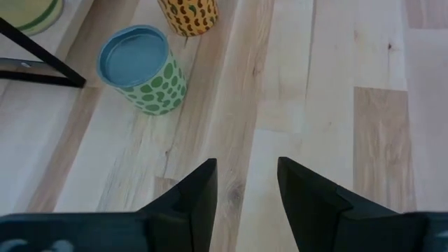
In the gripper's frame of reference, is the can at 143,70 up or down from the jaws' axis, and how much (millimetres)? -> up 36 mm
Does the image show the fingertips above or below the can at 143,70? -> below
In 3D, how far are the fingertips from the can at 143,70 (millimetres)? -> 134 mm
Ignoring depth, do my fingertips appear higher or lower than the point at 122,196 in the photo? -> higher
